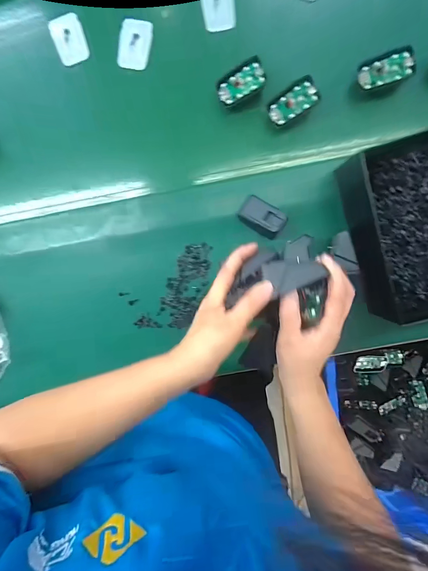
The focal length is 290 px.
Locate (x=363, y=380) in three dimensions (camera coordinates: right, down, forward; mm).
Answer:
(336, 213, 657)

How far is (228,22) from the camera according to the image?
0.43 metres

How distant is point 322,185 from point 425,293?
0.21m

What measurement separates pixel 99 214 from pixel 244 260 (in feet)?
0.85

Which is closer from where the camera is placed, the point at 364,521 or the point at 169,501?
the point at 169,501

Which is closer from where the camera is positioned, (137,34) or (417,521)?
(137,34)

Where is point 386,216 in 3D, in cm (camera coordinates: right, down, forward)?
(21.7, -8.7, 36.6)

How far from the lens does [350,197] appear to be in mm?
406

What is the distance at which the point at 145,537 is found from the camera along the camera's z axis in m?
0.15

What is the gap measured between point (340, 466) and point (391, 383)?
444 millimetres

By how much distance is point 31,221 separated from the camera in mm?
439

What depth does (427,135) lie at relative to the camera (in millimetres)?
377

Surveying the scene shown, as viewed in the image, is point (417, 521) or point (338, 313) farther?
point (417, 521)

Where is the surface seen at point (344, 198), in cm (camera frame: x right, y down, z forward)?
(19.0, -12.6, 42.3)

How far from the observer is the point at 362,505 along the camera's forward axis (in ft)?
0.92

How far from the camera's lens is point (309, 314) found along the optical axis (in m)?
0.30

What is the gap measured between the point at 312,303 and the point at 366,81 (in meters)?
0.35

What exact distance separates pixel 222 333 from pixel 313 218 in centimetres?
29.0

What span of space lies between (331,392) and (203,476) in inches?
19.96

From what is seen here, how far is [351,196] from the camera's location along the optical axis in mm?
403

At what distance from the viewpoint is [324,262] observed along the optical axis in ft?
0.94

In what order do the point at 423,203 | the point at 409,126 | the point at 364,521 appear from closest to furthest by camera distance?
the point at 364,521 < the point at 423,203 < the point at 409,126

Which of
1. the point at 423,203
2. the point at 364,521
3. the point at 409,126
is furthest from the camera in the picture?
the point at 409,126
